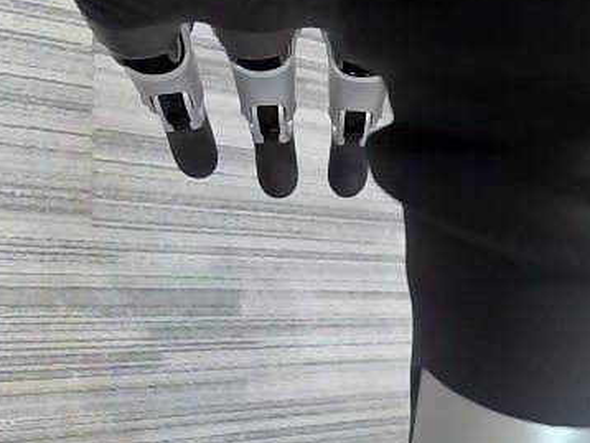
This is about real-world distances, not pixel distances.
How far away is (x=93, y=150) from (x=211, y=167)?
0.44 meters

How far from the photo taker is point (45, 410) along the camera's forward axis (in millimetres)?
518

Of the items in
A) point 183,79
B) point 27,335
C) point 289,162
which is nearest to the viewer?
point 183,79

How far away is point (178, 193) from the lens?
60.0 centimetres

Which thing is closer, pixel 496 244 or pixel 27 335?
pixel 496 244

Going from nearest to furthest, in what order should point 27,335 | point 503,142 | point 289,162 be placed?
point 503,142, point 289,162, point 27,335

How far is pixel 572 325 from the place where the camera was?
0.06m

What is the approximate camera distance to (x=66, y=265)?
55.3 cm

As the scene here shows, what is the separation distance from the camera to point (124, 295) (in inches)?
22.05

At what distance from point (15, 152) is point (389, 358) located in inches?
18.75

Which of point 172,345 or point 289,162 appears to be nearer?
point 289,162

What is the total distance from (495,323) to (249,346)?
21.29 inches

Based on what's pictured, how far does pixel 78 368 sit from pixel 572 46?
568mm

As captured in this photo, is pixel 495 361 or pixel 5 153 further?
pixel 5 153

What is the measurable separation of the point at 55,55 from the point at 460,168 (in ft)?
2.06

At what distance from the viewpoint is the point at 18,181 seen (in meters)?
0.56

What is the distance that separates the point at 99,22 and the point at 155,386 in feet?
1.67

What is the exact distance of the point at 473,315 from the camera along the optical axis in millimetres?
66

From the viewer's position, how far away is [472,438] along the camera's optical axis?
0.07 m

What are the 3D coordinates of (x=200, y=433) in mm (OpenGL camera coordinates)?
(-101, -230, -549)

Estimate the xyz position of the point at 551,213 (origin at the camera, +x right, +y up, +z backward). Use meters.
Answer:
(0.030, 0.001, -0.055)

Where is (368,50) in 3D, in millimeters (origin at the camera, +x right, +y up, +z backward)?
(10, 22, -66)

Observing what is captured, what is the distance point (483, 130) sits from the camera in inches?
2.31
